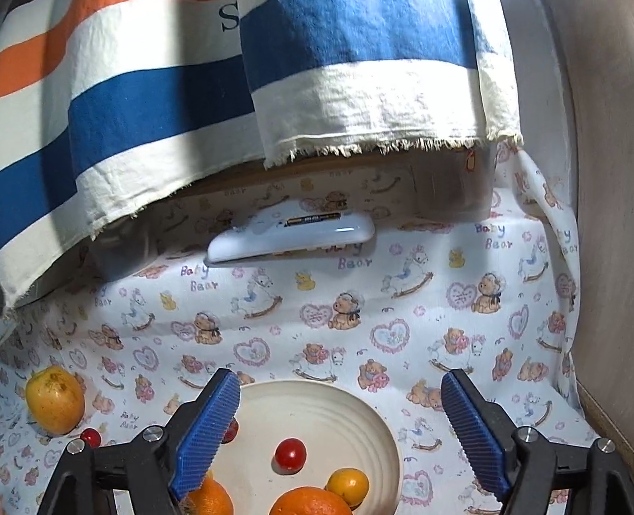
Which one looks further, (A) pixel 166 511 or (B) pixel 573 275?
(B) pixel 573 275

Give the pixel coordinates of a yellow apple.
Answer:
(55, 398)

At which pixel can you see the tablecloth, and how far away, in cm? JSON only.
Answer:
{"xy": [439, 303], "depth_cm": 24.9}

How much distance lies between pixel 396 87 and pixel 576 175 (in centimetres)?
21.0

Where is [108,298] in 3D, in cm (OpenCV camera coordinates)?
(-22.1, 3.6, 26.1)

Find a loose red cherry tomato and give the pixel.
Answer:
(90, 436)

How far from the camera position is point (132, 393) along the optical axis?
0.288m

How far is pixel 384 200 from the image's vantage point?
0.327 meters

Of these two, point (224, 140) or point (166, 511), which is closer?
point (166, 511)

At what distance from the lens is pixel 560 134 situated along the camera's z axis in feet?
0.681

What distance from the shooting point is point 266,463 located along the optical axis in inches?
7.64

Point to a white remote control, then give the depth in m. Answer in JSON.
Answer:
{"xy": [291, 239], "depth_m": 0.229}

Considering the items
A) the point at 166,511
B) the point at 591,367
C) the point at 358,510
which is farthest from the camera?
the point at 591,367

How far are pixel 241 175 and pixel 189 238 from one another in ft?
0.339

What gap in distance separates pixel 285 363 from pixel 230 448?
3.86 inches

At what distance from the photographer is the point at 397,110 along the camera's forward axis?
0.153 m

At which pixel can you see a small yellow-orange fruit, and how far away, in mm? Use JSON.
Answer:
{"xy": [348, 485], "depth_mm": 147}

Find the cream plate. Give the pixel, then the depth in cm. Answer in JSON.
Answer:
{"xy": [380, 430], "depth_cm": 19.6}

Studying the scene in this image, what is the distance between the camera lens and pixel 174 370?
285mm

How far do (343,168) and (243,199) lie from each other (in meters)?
0.126

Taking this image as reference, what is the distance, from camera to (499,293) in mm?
233

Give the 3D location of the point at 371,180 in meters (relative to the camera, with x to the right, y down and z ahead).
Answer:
(0.063, -0.091, 0.344)

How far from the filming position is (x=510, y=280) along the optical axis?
0.757 ft
